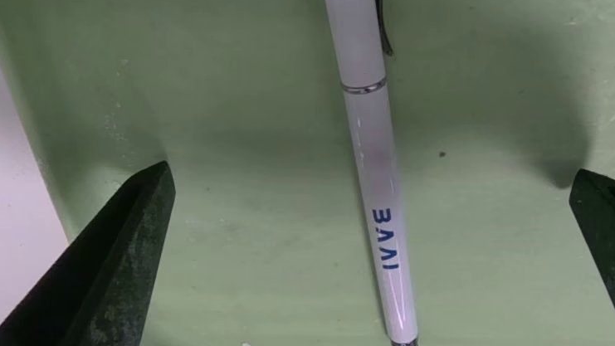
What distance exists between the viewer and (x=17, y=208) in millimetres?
142

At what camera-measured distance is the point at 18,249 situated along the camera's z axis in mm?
151

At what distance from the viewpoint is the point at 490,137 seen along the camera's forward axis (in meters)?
0.12

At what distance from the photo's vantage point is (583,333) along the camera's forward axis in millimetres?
159

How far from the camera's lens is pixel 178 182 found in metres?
0.13

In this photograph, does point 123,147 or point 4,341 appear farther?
point 123,147

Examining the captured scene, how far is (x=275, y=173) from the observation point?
13.0cm

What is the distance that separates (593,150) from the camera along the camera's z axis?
12.2 centimetres

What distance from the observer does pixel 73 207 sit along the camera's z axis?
132mm

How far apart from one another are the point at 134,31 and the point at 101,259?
48 mm

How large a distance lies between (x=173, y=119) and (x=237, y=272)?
49 mm

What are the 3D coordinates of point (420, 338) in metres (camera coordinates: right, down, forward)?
(0.035, 0.052, 0.163)

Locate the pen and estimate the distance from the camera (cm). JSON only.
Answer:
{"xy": [364, 67], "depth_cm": 10.9}

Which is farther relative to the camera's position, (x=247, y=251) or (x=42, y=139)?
(x=247, y=251)

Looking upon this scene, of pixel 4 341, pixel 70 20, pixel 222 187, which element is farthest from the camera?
pixel 222 187

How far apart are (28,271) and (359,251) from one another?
0.10 m

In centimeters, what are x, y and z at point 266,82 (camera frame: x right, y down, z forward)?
(-0.9, -1.9, 11.7)

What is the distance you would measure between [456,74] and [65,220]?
0.313 ft
